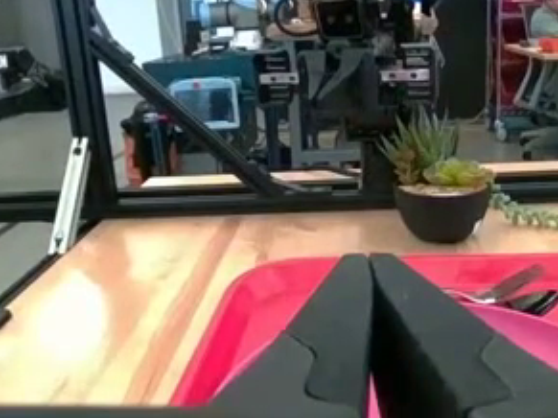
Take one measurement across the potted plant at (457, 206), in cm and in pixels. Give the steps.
Physical span ≈ 9.2 cm
Edges: (430, 240), (488, 169)
Span in the image = √((488 − 430)² + (240 − 169)²) = 92 px
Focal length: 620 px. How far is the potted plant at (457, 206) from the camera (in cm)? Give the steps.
Distance from the camera = focal length × physical span / span in the image = 620 × 9.2 / 92 = 62.0 cm
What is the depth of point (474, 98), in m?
4.795
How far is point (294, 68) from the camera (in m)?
0.619
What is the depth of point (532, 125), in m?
4.128
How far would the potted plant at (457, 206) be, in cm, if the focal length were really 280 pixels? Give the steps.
Distance from the camera = focal length × physical span / span in the image = 280 × 9.2 / 92 = 28.0 cm
